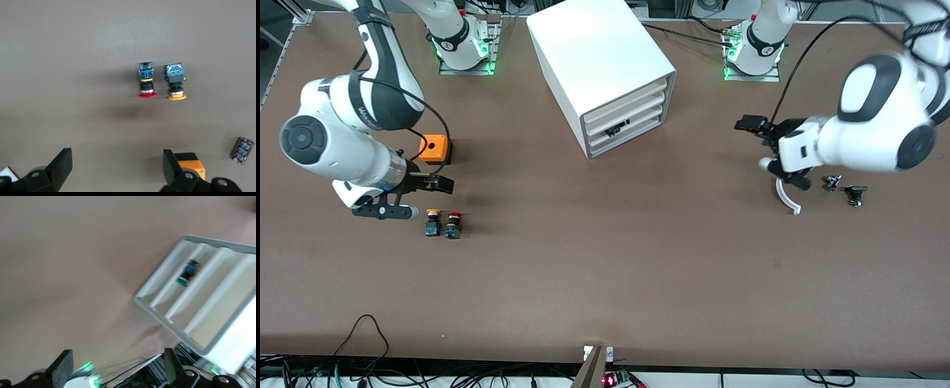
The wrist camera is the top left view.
[request] Is the surface at column 88, row 30 or the surface at column 83, row 117 the nearer one? Answer in a sentence.
[reply] Looking at the surface at column 88, row 30 and the surface at column 83, row 117, the camera sits closer to the surface at column 88, row 30.
[request] Can you tell how far the black cylinder @ column 242, row 150 is from the camera? Answer in a sentence.
[reply] The camera is separated from the black cylinder @ column 242, row 150 by 37.5 cm.
[request] Depth reading at the surface at column 145, row 168? Answer in a sentence.
[reply] The surface at column 145, row 168 appears at a camera distance of 42.7 cm.
[request] Please give distance of the black cylinder @ column 242, row 150 from the surface at column 145, row 168. Answer in a sentence.
[reply] The black cylinder @ column 242, row 150 and the surface at column 145, row 168 are 24.8 cm apart.
[request] Depth reading at the surface at column 25, row 73? Answer in a sentence.
[reply] The surface at column 25, row 73 sits 37.1 cm from the camera.
[request] Distance of the surface at column 195, row 108 from the lens? Answer in a sentence.
[reply] In camera coordinates, the surface at column 195, row 108 has a depth of 37.6 cm.
[request] Depth reading at the surface at column 197, row 55? Answer in a sentence.
[reply] By my estimate, the surface at column 197, row 55 is 34.4 cm from the camera.
[request] what's the real distance the surface at column 83, row 117 to the surface at column 25, row 73
Answer in a sentence.
[reply] The 3D distance between the surface at column 83, row 117 and the surface at column 25, row 73 comes to 17.1 cm.
